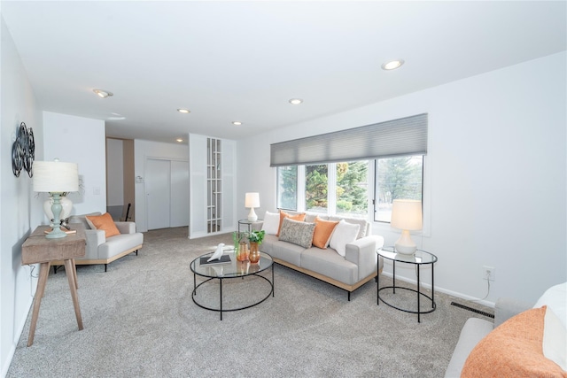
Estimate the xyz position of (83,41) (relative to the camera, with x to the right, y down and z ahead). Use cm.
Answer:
(-153, -114, 180)

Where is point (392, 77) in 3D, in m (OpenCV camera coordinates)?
(1.10, -1.13, 2.37)

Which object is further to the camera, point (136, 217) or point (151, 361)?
point (136, 217)

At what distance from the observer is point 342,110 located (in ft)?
11.3

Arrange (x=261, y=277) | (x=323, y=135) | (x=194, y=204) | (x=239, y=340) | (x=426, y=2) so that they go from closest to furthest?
(x=426, y=2) → (x=239, y=340) → (x=261, y=277) → (x=323, y=135) → (x=194, y=204)

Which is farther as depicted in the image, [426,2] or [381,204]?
[381,204]

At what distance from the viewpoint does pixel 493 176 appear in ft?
7.48

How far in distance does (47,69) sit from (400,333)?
13.2 ft

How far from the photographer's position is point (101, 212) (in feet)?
13.8

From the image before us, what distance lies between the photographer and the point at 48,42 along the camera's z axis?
72.2 inches

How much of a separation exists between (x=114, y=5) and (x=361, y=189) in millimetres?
3159

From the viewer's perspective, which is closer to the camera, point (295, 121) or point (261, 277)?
point (261, 277)

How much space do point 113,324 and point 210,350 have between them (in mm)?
977

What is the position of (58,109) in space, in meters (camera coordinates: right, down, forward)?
(-3.38, -1.19, 3.52)

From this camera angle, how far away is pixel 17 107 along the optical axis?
2023mm

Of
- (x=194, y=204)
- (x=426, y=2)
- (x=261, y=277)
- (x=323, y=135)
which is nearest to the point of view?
(x=426, y=2)

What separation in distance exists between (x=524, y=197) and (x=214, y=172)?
517 cm

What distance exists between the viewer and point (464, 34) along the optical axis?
1.68 metres

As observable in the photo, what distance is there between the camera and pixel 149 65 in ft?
7.11

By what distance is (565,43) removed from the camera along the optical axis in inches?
71.9

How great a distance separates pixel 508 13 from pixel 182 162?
663 centimetres

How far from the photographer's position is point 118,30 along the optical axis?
1672 millimetres

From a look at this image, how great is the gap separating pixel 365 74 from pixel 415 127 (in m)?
0.96
